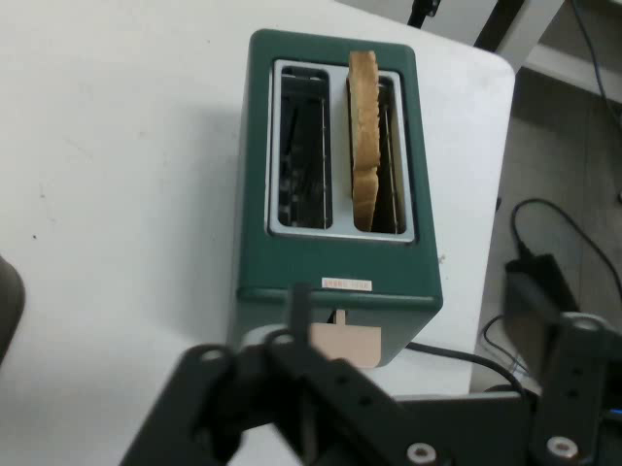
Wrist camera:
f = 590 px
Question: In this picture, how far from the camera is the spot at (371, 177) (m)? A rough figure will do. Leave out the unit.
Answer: 0.36

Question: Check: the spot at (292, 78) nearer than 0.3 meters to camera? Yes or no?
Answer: No

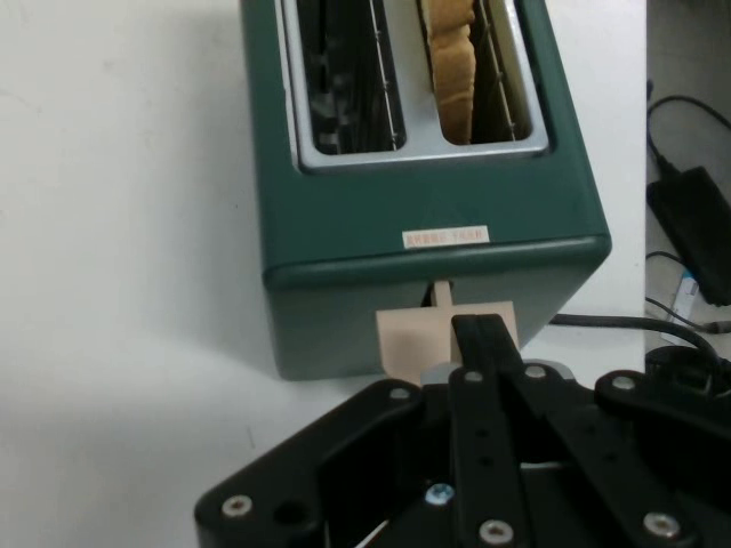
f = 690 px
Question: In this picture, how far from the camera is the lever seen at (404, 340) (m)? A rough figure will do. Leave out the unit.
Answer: 0.24

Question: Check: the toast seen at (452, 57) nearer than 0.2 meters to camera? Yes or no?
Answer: No

